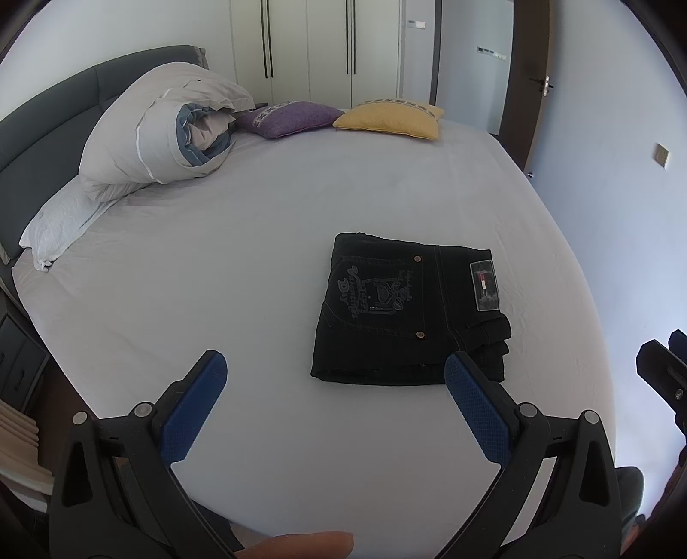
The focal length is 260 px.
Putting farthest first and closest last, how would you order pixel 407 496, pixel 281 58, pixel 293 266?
pixel 281 58
pixel 293 266
pixel 407 496

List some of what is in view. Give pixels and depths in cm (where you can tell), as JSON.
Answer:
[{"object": "bed", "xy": [258, 257], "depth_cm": 53.7}, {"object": "rolled duvet", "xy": [163, 124]}, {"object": "pants", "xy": [408, 313]}]

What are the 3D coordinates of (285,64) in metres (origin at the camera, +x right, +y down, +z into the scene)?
(-0.539, -2.278, 2.057)

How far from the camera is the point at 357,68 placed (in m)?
2.01

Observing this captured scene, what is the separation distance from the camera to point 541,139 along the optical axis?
1.55 m

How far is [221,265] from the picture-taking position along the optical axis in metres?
0.52

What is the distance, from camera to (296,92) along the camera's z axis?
229.7cm

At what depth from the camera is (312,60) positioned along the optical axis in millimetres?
2002

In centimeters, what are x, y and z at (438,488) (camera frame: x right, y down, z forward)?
(12.6, 25.4, 24.2)

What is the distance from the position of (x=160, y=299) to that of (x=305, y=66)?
276.4 cm

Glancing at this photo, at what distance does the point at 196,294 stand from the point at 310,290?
226 millimetres

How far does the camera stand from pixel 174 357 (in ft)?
1.22

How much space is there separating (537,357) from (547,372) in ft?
0.11

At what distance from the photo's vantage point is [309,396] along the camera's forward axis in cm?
34.1

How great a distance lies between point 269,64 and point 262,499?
10.578 feet

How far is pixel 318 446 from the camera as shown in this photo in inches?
11.57

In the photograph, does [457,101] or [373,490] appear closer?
[373,490]

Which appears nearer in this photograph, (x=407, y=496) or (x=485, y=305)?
(x=407, y=496)
